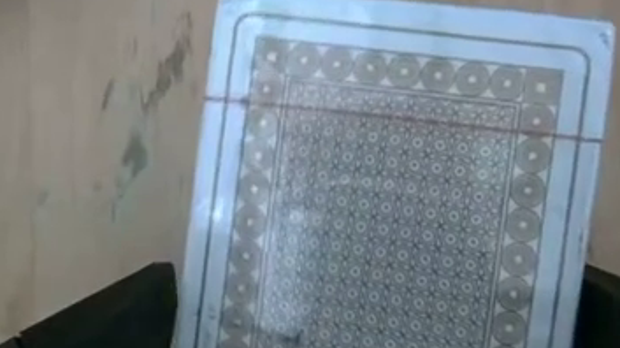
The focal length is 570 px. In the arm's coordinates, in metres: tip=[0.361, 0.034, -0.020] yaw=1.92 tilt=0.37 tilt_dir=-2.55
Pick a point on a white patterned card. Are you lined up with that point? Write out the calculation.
White patterned card: pixel (396, 238)
Where the gripper would land: (360, 279)
Offset right in the image ≈ 0.006 m
Offset up in the image ≈ 0.010 m
Image right, in the arm's axes = (cos(yaw), sin(yaw)) = (cos(1.92), sin(1.92)) = (-0.342, 0.940)
Image up, in the arm's axes = (-sin(yaw), cos(yaw)) = (-0.940, -0.342)
Move = offset right * image right + offset up * image up = 0.006 * (-0.342, 0.940) + 0.010 * (-0.940, -0.342) = (-0.011, 0.002) m
Goal = tip + move = (0.361, 0.034) + (-0.011, 0.002) = (0.350, 0.036) m
Length of the move = sqrt((-0.011)^2 + 0.002^2) = 0.011 m
Lined up (within 0.02 m)? 0.011 < 0.02, so yes
